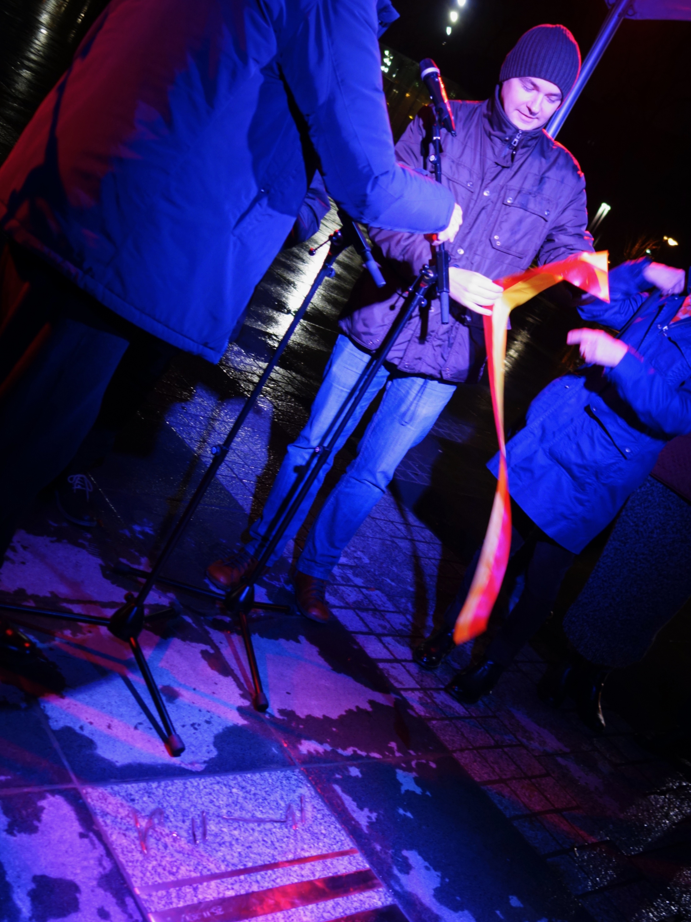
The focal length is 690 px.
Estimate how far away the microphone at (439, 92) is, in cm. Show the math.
Edges: (427, 58), (452, 135)
Physical span across the view ≈ 25.1 cm
Apparent span = √((452 − 427)² + (135 − 58)²) = 81 px
Distance from the camera = focal length × physical span / apparent span = 690 × 25.1 / 81 = 213.8 cm
